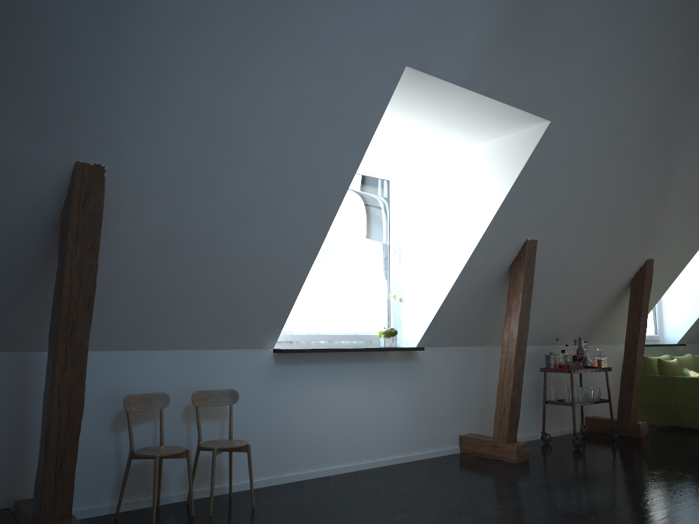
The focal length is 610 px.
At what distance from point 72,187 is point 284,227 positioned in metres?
1.26

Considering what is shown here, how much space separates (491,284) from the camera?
5248mm

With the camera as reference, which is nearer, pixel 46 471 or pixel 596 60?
pixel 46 471

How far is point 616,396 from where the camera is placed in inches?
285

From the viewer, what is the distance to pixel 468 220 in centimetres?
490

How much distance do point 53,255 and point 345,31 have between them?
1.91m

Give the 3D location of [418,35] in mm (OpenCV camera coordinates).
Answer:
(389, -1271, 3399)

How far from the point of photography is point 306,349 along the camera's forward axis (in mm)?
4408

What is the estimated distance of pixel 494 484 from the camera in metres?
4.31

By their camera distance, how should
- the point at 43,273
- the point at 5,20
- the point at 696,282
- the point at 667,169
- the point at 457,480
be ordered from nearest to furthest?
1. the point at 5,20
2. the point at 43,273
3. the point at 457,480
4. the point at 667,169
5. the point at 696,282

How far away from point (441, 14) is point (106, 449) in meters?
3.18

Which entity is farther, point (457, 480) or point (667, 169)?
point (667, 169)

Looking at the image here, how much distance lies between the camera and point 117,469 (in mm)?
3622

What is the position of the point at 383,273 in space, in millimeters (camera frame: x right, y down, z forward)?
(1237, 429, 21727)

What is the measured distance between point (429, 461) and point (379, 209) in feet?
21.4

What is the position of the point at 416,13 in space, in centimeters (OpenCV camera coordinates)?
(37, -136, 331)

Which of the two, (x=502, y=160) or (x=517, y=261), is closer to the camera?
(x=502, y=160)

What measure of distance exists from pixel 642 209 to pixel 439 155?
2.12 meters

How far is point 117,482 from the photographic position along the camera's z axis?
3614 mm

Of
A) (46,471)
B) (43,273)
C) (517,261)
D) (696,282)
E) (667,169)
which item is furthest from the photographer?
(696,282)

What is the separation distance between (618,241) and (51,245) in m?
4.99

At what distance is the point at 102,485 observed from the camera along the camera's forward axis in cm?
356

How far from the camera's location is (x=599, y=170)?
5.03 m
